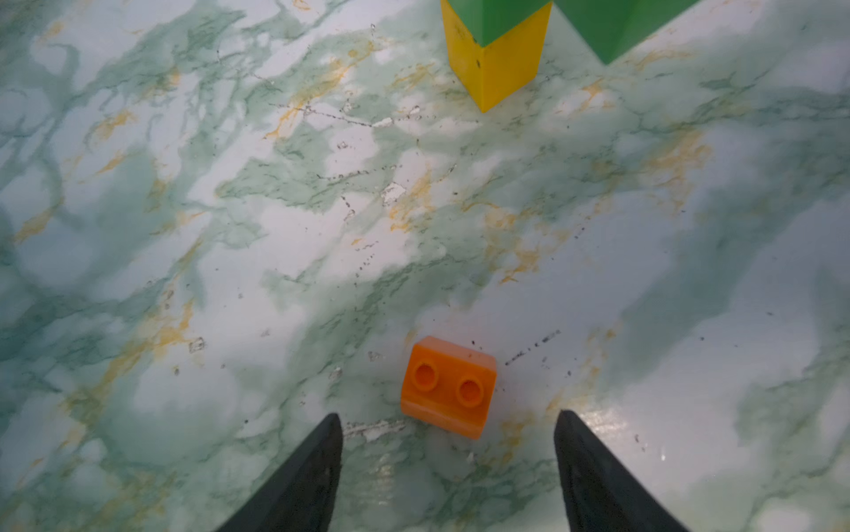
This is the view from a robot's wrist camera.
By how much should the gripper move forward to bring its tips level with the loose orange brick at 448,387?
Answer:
1.6 cm
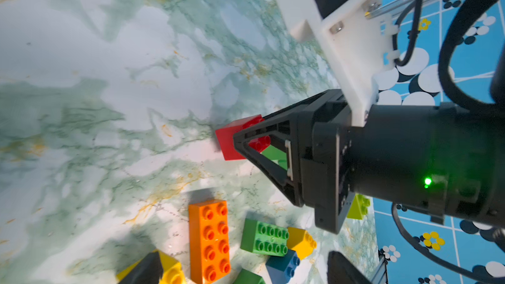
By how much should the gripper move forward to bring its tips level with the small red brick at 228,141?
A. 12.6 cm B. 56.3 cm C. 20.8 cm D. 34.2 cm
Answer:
A.
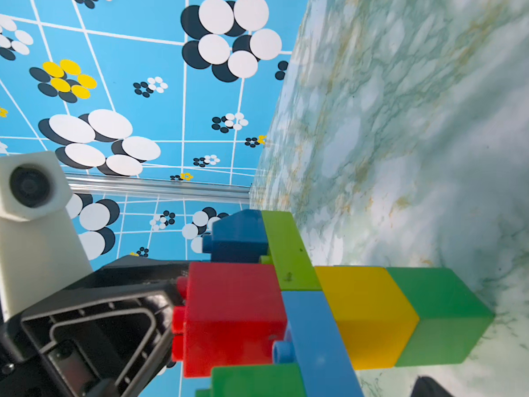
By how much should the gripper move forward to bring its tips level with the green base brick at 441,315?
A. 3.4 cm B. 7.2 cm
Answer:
A.
